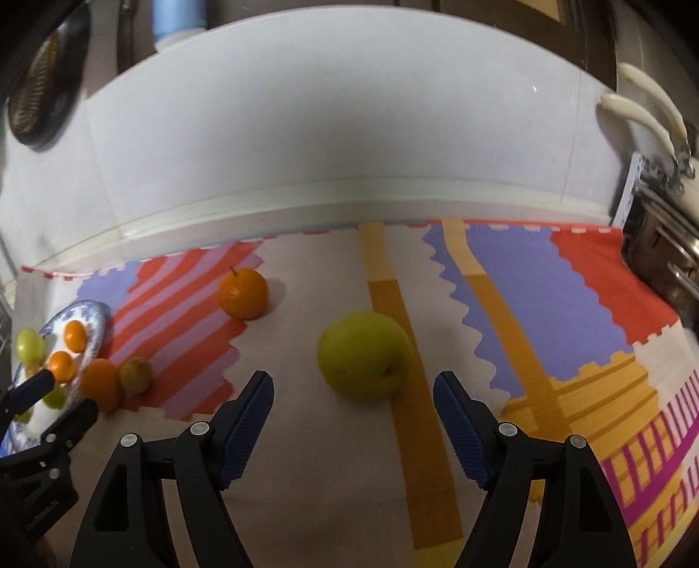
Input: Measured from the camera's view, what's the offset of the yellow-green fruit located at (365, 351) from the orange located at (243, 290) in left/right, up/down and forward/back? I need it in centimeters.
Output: right by 8.4 / down by 3.1 / back by 5.8
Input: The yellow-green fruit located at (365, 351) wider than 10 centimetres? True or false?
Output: false
